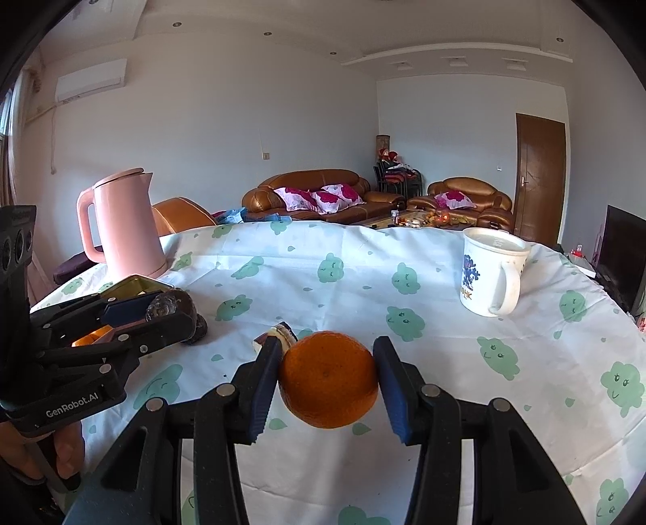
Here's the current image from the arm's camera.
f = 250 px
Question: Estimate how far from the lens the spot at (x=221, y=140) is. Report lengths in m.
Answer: About 2.26 m.

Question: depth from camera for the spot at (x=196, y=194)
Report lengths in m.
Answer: About 2.28 m.

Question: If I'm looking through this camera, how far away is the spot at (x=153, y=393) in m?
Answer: About 0.18 m.

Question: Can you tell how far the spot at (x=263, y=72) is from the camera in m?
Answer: About 2.25 m.

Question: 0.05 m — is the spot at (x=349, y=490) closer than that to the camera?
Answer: Nope.

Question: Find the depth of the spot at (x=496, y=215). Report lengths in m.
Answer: About 2.57 m.

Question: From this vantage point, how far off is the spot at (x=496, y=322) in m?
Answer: About 0.26 m.

